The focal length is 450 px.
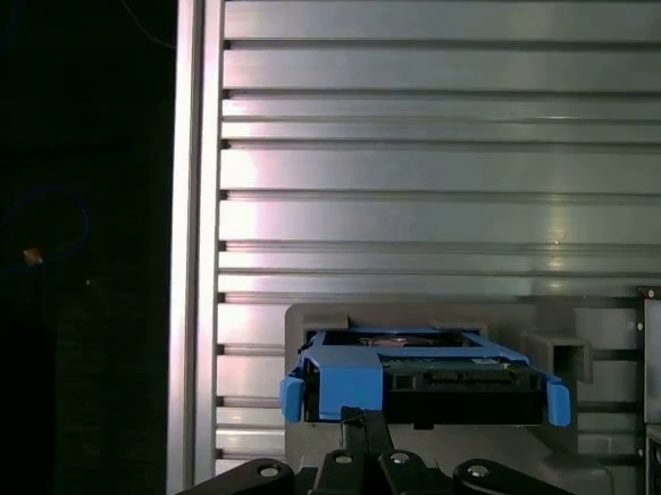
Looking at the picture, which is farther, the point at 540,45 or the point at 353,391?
the point at 540,45

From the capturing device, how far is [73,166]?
45.64 inches

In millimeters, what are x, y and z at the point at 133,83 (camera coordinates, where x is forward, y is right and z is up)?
(1157, -507, 423)

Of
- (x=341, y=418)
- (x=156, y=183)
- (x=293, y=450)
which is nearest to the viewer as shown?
(x=341, y=418)

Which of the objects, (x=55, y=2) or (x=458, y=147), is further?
(x=55, y=2)

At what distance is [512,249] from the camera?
0.342 m

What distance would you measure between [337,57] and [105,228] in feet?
3.253

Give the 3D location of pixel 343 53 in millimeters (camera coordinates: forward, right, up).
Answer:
(350, 10, 151)

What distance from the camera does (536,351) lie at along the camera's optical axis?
306mm

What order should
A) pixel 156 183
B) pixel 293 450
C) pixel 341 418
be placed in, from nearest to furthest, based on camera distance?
pixel 341 418
pixel 293 450
pixel 156 183

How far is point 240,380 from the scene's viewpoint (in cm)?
34.3

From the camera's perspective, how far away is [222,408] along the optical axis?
343mm

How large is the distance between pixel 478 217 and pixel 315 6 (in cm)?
20.9

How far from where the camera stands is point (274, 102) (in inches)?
13.82

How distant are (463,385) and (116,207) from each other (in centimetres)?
114.4

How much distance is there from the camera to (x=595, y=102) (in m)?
0.344

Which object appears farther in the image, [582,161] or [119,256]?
[119,256]

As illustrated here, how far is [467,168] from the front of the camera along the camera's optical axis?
13.54 inches

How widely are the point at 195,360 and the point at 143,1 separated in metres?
1.158

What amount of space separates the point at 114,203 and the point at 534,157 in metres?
1.074

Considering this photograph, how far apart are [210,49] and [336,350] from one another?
10.36 inches

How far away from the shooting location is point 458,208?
1.126 ft

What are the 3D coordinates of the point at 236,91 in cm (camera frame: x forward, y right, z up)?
(35.4, -7.4, 12.3)
